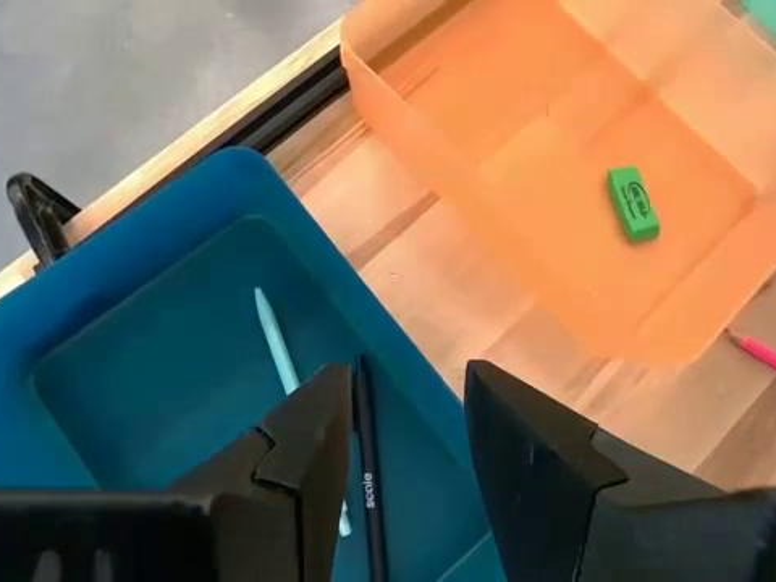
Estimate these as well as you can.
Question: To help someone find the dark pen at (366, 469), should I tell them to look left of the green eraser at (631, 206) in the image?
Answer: yes

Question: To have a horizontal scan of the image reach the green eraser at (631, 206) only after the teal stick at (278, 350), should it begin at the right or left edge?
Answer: left

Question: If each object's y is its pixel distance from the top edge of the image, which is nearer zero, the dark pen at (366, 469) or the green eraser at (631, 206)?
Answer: the green eraser

